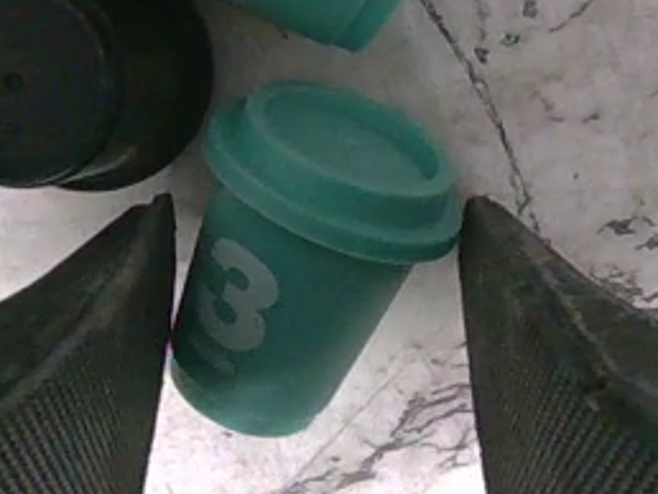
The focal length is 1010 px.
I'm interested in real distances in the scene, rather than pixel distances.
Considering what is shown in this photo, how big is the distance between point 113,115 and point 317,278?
0.108 feet

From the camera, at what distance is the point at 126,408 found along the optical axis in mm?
117

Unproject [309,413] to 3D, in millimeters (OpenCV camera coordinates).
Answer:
(-3, 23, 146)

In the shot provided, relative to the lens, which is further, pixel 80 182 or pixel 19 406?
pixel 80 182

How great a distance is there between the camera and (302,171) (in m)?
0.12

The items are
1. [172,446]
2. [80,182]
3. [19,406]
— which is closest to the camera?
[19,406]

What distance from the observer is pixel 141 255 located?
0.404ft

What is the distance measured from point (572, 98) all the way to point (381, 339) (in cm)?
4.8

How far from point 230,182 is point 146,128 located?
1.4cm

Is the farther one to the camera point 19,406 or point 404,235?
point 404,235

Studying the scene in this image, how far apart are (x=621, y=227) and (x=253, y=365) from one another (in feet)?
0.20

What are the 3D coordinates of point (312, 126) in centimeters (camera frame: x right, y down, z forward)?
(-0.2, -1.6, 13.4)

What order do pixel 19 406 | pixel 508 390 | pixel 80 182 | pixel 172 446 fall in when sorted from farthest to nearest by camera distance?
pixel 172 446 → pixel 80 182 → pixel 508 390 → pixel 19 406

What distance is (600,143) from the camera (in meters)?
0.15

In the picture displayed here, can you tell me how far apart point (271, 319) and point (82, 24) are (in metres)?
0.04

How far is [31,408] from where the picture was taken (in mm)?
82

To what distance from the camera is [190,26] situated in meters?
0.14

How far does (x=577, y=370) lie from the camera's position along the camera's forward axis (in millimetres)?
87

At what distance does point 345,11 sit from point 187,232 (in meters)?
0.05

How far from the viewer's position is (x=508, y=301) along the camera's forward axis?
0.11 m

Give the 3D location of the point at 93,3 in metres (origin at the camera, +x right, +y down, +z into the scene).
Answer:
(-0.027, -0.028, 0.112)

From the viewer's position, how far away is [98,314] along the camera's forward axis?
0.10 metres
